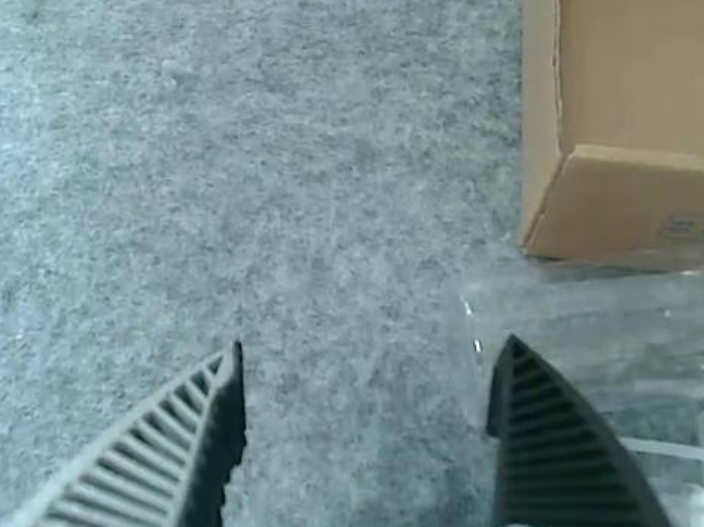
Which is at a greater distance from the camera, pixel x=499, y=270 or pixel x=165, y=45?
pixel x=165, y=45
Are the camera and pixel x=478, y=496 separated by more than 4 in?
yes
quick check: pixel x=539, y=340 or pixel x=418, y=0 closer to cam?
pixel x=539, y=340
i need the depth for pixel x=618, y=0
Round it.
10 in
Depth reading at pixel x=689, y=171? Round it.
7 in
